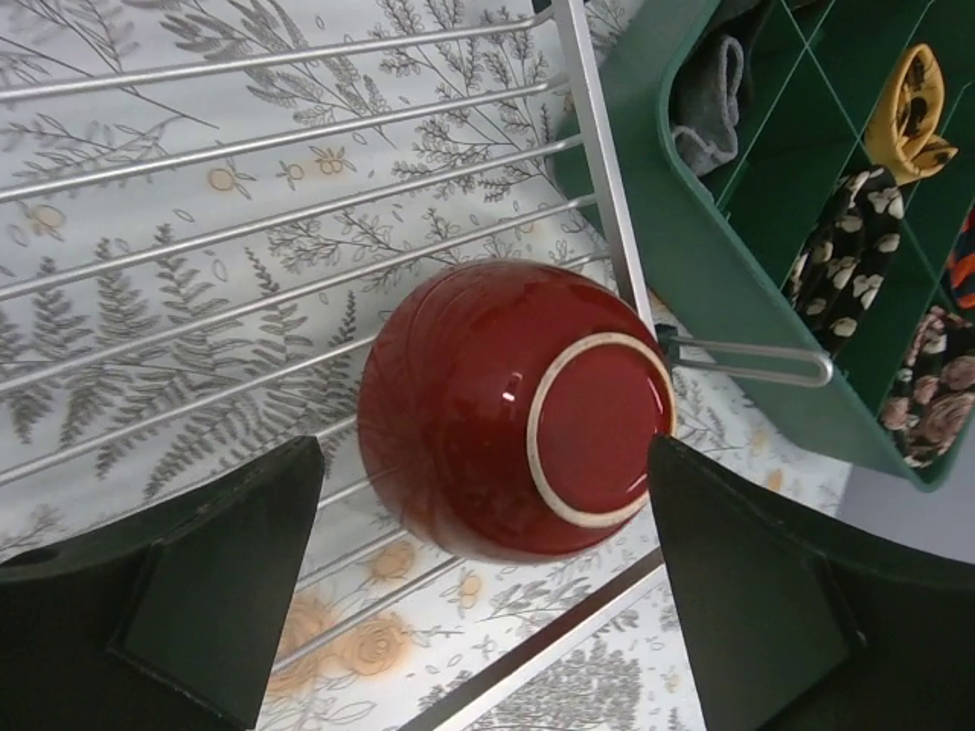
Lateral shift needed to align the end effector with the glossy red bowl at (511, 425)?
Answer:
right: 0.3 in
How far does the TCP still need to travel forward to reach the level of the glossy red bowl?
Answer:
0.5 in
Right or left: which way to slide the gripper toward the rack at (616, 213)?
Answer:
right
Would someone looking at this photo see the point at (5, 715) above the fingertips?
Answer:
no
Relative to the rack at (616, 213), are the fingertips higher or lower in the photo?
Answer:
lower
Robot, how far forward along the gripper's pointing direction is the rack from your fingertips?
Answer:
4.4 in
